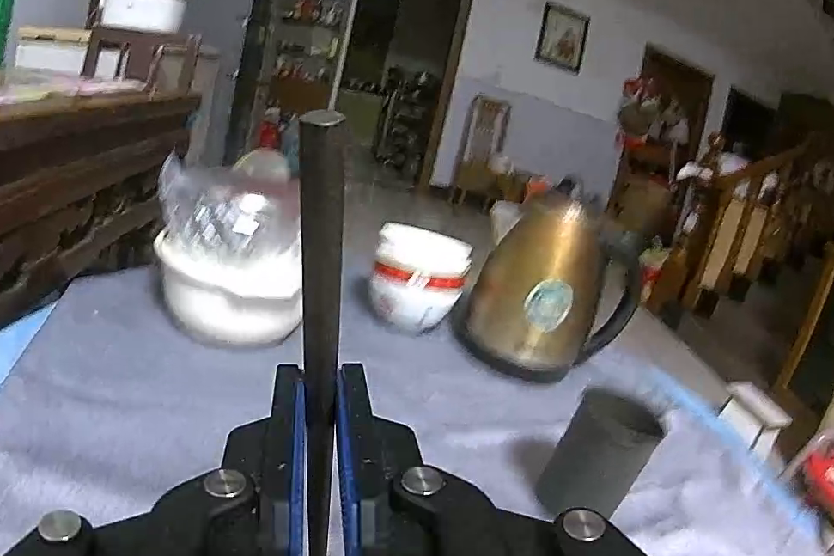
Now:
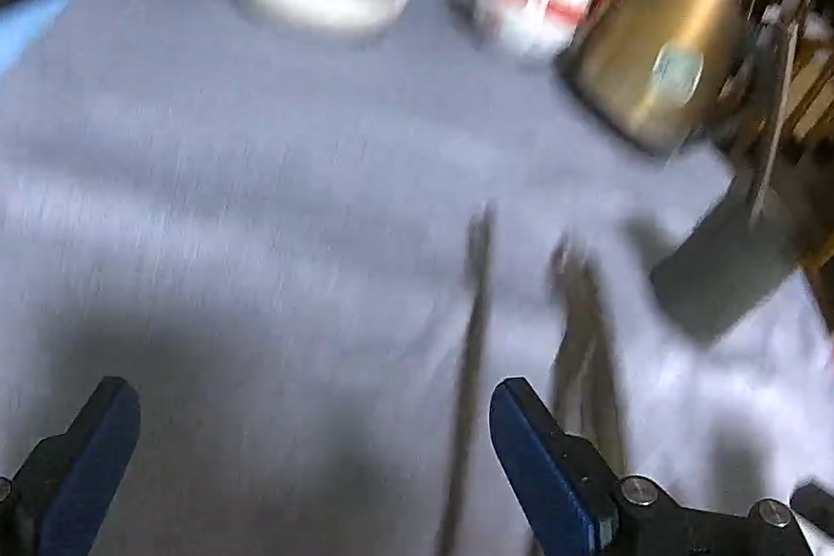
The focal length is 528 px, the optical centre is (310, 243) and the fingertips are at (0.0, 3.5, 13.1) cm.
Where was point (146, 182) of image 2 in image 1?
[114, 472]
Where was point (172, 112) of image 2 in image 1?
[128, 418]
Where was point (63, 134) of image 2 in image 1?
[50, 435]
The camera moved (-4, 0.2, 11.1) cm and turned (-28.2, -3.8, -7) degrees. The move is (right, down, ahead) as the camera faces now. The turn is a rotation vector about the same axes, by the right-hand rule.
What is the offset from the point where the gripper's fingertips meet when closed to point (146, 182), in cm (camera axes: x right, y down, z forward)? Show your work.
Match in image 1: (114, 472)
Lens distortion: too large to triangulate
Depth by eye ~ 24.9 cm
Right of the camera ~ -8.0 cm
Down from the camera ~ -3.0 cm
From the fingertips = (right, down, depth) - fingertips = (-8.0, -3.0, 24.9) - (0.0, 3.5, 13.1) = (-8.0, -6.5, 11.8) cm
Between the fingers? no
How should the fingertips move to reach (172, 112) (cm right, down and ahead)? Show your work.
Match in image 1: (128, 418)
Lens distortion: too large to triangulate
Depth by eye ~ 29.0 cm
Right of the camera ~ -7.9 cm
Down from the camera ~ -7.5 cm
From the fingertips = (right, down, depth) - fingertips = (-7.9, -7.5, 29.0) - (0.0, 3.5, 13.1) = (-7.9, -11.0, 15.9) cm
Between the fingers? no
